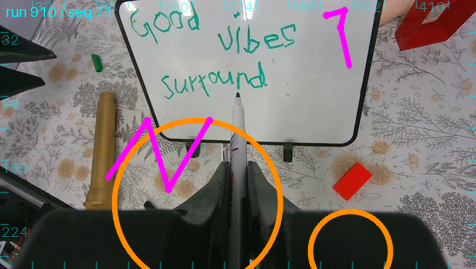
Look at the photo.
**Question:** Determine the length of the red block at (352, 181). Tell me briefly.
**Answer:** Roughly 52 millimeters.

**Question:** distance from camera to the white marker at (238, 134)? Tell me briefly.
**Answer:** Maybe 147 millimeters.

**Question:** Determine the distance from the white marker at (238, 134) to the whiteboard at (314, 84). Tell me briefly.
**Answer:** approx 182 millimeters

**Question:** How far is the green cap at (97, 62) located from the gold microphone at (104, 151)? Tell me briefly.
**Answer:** 203 millimeters

